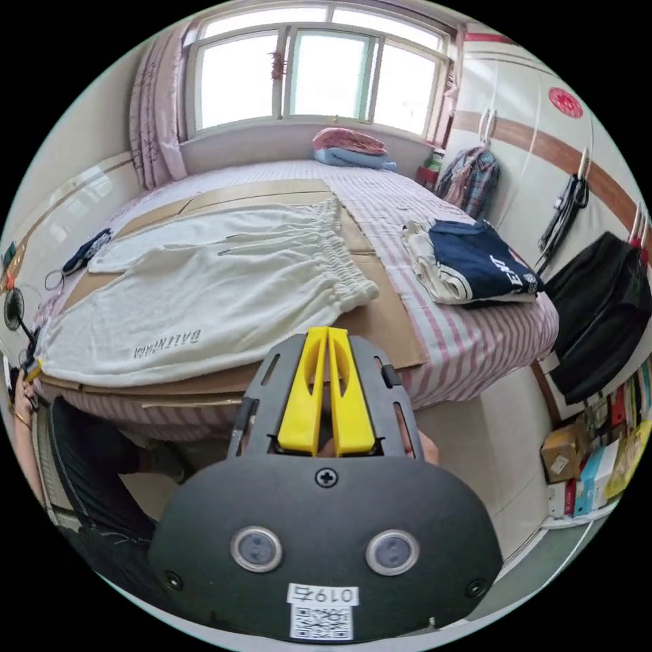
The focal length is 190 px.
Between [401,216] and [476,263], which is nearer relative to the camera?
[476,263]

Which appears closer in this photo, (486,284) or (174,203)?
(486,284)

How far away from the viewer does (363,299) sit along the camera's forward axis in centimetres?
46.8

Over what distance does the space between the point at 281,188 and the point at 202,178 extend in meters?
1.833

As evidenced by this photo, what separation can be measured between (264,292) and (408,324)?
0.397 metres

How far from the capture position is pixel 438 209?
1.205 metres

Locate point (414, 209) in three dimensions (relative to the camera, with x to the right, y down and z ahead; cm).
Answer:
(65.4, -87.1, 113.3)

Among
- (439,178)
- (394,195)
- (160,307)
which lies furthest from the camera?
(439,178)

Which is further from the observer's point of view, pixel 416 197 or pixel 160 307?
pixel 416 197

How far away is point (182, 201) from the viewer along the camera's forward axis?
3.774ft

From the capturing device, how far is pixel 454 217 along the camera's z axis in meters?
1.135

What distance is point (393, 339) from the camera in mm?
469

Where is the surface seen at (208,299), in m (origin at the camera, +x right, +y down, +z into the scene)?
(-0.329, -0.089, 0.484)

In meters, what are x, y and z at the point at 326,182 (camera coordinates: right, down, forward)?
(0.022, -1.335, 1.431)

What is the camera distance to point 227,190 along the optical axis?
1.202m

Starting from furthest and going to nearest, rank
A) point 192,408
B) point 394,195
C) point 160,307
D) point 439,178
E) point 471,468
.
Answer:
point 439,178 → point 394,195 → point 471,468 → point 160,307 → point 192,408

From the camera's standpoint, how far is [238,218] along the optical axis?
0.833 m

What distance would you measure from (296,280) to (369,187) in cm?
155.1

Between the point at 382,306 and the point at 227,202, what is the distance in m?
1.244

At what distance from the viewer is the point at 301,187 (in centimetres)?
119.1

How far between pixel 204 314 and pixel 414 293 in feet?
2.103

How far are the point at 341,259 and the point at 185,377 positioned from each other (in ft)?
1.714

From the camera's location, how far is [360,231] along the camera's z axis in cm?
75.3
